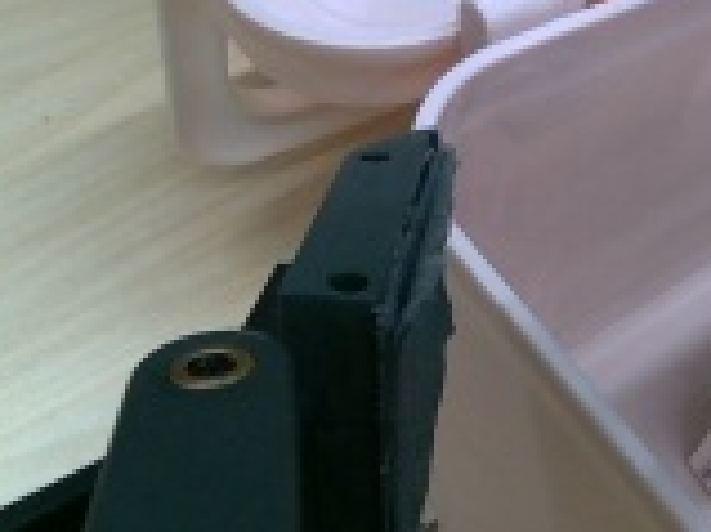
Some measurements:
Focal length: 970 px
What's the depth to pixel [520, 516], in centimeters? Around 14.8 centimeters.
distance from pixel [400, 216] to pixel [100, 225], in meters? Around 0.203 meters.
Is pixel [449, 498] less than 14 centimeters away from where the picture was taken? Nope.
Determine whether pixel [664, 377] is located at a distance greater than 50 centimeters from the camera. Nope.
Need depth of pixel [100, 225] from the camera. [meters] Around 0.277 meters.
